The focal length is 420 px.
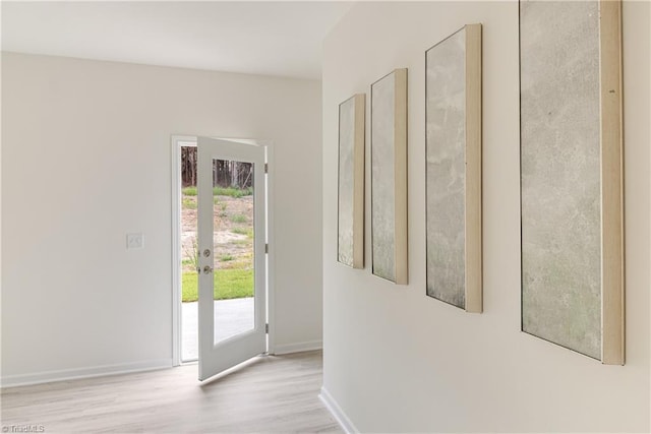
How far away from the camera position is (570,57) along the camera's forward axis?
1.06 metres

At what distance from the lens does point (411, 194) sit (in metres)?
1.87

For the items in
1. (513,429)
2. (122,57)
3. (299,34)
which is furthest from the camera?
(122,57)

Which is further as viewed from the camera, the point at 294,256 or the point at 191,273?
the point at 191,273

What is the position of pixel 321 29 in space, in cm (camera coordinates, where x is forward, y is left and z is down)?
(289, 2, -128)

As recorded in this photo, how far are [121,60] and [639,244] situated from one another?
3819 mm

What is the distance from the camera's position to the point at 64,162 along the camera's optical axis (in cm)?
348

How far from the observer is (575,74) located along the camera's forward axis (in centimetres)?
104

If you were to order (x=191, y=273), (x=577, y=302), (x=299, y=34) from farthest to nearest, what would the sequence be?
(x=191, y=273), (x=299, y=34), (x=577, y=302)

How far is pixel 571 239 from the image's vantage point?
41.4 inches

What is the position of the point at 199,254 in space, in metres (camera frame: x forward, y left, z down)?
(3.45, 1.02, 0.31)

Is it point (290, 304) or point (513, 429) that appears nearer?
point (513, 429)

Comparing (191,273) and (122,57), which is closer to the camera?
(122,57)

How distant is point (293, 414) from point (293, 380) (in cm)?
56

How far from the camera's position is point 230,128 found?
391 cm

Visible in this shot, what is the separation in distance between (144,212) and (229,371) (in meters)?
1.55

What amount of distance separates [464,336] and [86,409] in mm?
2753

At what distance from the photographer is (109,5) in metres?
2.52

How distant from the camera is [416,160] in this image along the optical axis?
1819mm

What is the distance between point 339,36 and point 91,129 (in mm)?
2241

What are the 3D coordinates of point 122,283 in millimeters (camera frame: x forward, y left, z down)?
(3645, 1742, 568)

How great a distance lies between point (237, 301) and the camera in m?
3.80

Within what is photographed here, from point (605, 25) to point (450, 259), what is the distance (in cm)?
85
